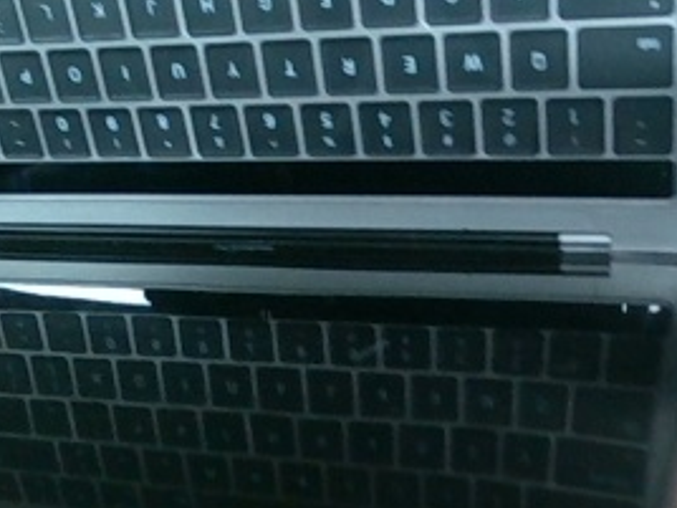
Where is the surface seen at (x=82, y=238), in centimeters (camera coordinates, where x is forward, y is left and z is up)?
(35.8, 8.7, 0.4)

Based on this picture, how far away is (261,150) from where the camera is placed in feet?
1.036

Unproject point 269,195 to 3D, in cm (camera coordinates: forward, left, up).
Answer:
(32.1, 2.1, 1.8)

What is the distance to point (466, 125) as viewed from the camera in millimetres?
286

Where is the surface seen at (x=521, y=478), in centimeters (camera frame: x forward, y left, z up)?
(16.9, -3.2, -4.0)

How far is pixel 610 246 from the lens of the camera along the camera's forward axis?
0.920 feet

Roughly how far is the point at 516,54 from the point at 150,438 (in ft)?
0.474

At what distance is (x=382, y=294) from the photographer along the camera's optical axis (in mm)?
279

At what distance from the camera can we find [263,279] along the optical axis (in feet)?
0.988

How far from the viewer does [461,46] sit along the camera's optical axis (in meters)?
0.279

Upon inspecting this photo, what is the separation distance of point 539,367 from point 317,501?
7.0cm

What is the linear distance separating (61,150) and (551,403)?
0.210m

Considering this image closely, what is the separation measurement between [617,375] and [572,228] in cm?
8.4

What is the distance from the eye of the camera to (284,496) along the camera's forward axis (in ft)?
0.570

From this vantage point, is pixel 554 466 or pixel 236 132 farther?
pixel 236 132

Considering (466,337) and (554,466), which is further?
(466,337)

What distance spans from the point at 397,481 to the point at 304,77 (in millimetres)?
159

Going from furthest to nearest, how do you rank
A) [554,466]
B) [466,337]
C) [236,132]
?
[236,132]
[466,337]
[554,466]

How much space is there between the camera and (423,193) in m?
0.299

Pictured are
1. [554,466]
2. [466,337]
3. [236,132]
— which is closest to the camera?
[554,466]

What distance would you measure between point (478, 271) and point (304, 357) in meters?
0.074

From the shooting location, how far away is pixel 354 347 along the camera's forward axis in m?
0.242
